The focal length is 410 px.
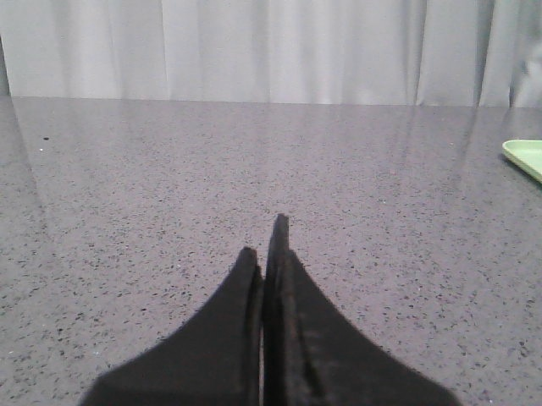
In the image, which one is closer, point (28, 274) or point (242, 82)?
point (28, 274)

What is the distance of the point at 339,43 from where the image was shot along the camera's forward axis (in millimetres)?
711

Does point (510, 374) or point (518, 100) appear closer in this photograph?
point (510, 374)

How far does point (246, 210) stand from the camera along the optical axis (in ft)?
1.156

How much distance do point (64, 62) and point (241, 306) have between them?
2.579 feet

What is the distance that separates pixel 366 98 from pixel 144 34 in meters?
0.402

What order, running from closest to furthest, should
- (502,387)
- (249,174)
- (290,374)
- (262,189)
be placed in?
(290,374) < (502,387) < (262,189) < (249,174)

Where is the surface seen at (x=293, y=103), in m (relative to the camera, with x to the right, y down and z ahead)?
(0.039, -0.146, 0.750)

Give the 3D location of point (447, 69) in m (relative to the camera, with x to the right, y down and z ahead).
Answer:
(0.300, -0.196, 0.715)

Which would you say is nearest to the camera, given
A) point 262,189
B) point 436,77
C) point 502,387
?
point 502,387

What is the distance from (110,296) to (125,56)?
589 mm

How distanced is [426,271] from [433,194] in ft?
0.431

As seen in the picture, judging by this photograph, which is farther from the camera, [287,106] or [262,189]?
[287,106]

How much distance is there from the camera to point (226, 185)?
0.402 metres

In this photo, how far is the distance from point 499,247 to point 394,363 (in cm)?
27.6

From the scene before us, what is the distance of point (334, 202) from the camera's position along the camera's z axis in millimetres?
367

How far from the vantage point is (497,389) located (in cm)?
19.0

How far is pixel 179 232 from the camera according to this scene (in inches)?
12.53

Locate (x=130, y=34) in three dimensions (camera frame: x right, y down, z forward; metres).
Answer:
(-0.242, -0.257, 0.718)

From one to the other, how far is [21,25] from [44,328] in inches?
26.81

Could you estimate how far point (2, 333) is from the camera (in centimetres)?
21.9

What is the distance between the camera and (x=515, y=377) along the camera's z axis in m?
0.196

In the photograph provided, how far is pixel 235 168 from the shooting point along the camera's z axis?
0.445 m
